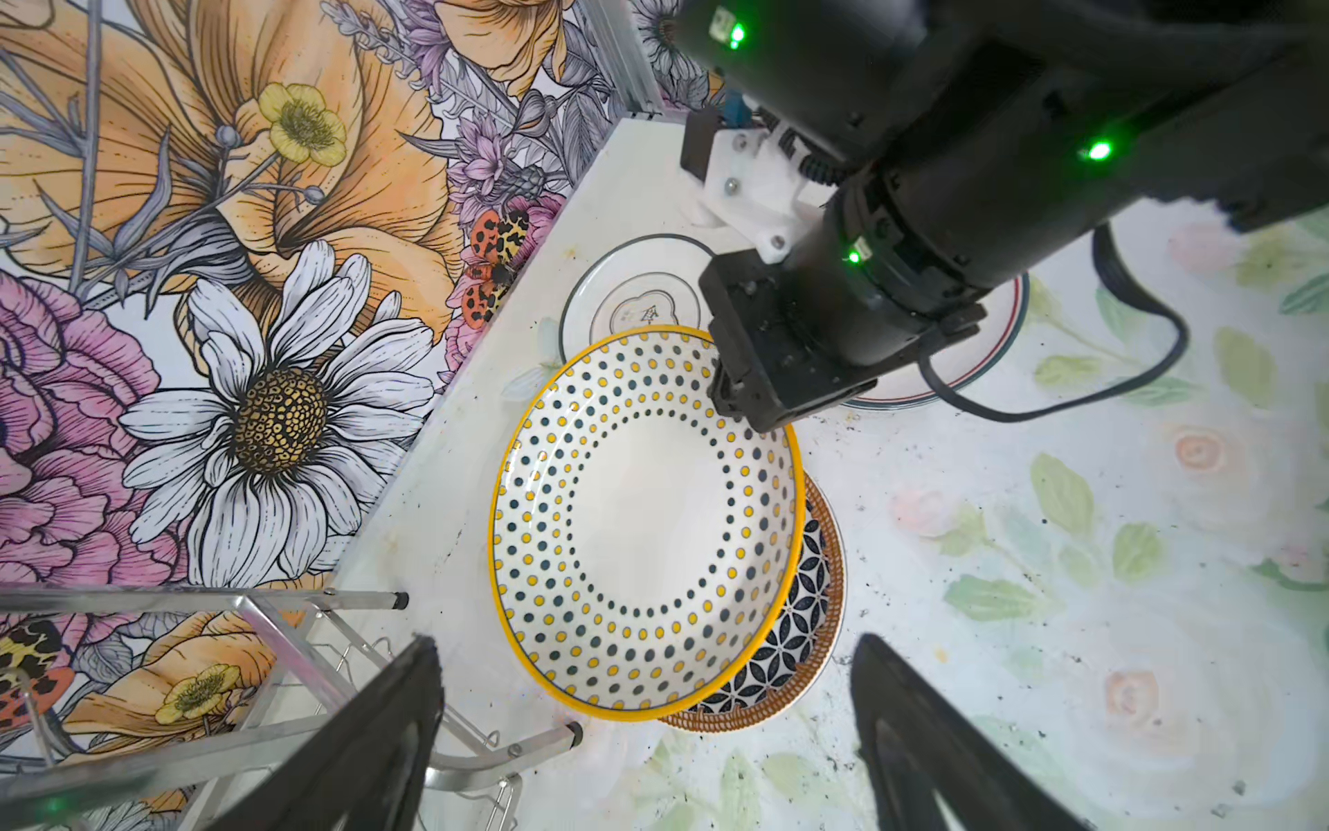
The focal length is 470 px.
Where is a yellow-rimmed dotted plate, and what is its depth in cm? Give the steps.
Location: (648, 503)
Edge pixels: (531, 406), (753, 653)
Apparent size = √((753 - 531)² + (653 - 406)²) = 332 px
True size ≈ 20.2 cm
Distance from the camera = focal length · true size / apparent size = 470 · 20.2 / 332 = 28.6 cm
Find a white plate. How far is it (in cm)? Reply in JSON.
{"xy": [639, 287], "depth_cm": 48.9}
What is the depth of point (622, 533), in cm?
29.3
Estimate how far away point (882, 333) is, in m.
0.163
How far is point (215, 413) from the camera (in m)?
0.417
